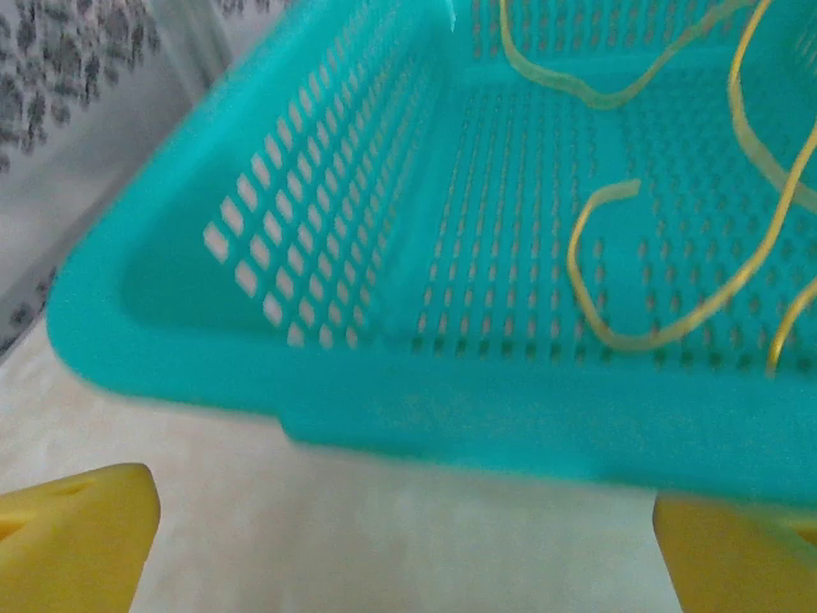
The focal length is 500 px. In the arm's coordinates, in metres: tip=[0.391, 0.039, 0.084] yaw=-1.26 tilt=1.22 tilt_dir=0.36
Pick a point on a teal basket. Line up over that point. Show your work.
Teal basket: pixel (333, 261)
Going straight down, the gripper lands at: (404, 494)
Offset right in the image ≈ -0.030 m
Offset up in the image ≈ 0.100 m
Image right, in the arm's axes = (cos(yaw), sin(yaw)) = (cos(-1.26), sin(-1.26)) = (0.306, -0.952)
Image up, in the arm's axes = (-sin(yaw), cos(yaw)) = (0.952, 0.306)
Move = offset right × image right + offset up × image up = -0.030 × (0.306, -0.952) + 0.100 × (0.952, 0.306) = (0.086, 0.059) m
New position = tip + move = (0.391, 0.039) + (0.086, 0.059) = (0.477, 0.098) m
Distance to move = √(0.086² + 0.059²) = 0.104 m
Lined up before moving (within 0.02 m)? 0.104 ≥ 0.02, so no
